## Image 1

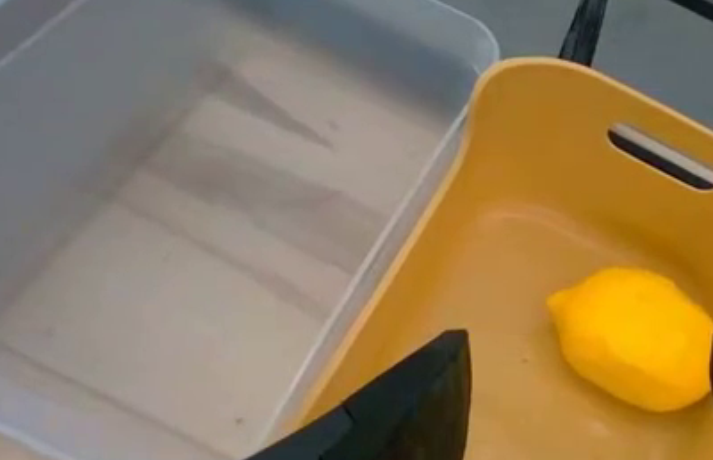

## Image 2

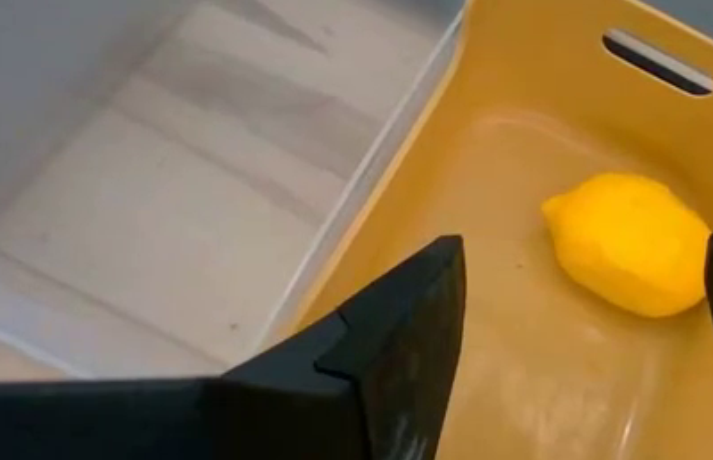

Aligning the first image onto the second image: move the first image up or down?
Up.

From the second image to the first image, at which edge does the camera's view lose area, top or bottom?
Bottom.

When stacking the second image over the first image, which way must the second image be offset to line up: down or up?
Down.

